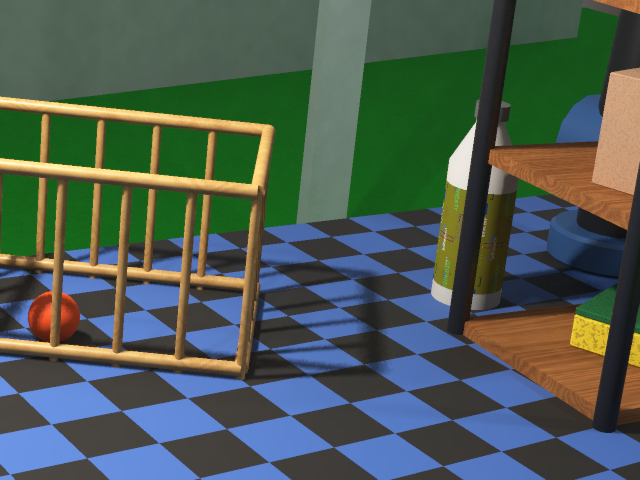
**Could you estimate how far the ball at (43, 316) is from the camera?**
Approx. 3.6 ft

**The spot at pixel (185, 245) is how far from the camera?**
Approx. 3.5 ft

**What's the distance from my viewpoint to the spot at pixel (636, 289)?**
Approx. 3.4 ft

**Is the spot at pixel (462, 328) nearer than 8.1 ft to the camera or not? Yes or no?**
Yes

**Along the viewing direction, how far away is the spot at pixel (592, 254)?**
Approx. 4.6 ft

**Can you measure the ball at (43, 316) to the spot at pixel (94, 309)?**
Approx. 0.3 ft

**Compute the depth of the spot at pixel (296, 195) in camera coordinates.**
Approx. 12.2 ft

